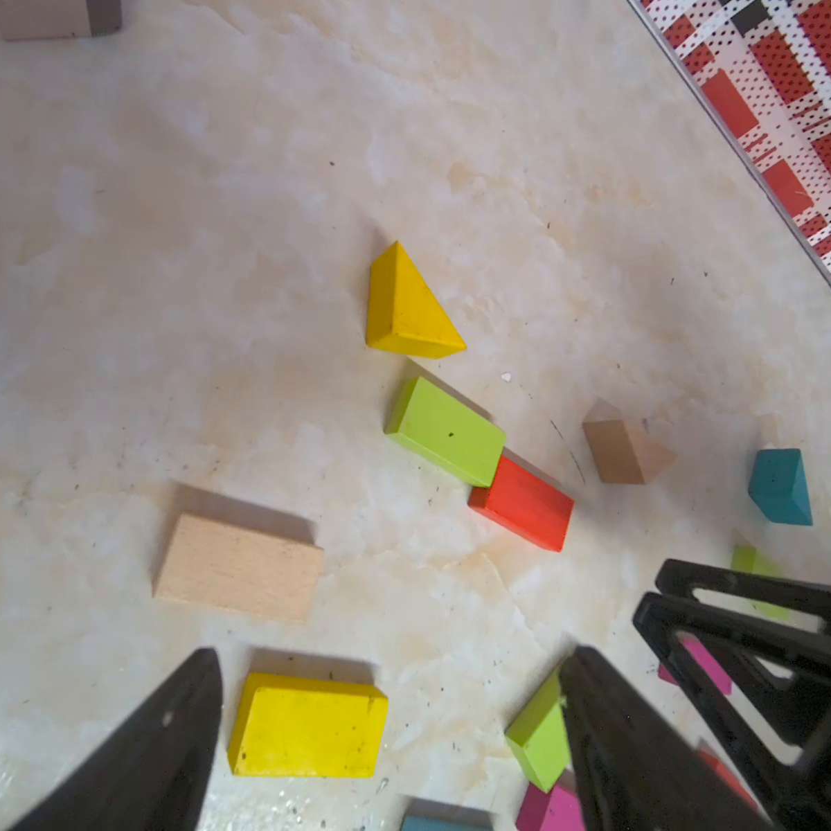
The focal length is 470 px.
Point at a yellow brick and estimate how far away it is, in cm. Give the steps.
Pixel: (308, 725)
Opposite edges: (236, 723), (381, 738)
Size in pixels = √((381 − 236)² + (738 − 723)²) = 146 px
Physical size ≈ 6.2 cm
Distance = focal length × physical size ÷ size in pixels = 470 × 6.2 ÷ 146 = 20.0 cm
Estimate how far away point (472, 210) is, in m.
0.270
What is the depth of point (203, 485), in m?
0.191
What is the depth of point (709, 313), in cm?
37.7
